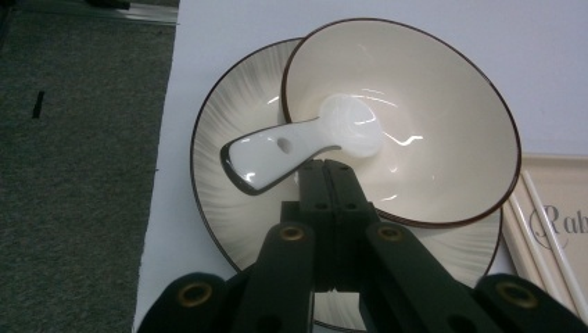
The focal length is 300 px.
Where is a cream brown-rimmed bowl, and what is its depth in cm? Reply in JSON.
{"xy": [437, 179], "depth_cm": 17.4}
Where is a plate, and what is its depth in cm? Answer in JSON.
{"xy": [239, 110], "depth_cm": 18.8}
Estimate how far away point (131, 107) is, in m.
0.972
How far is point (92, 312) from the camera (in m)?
0.724
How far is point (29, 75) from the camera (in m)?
0.964
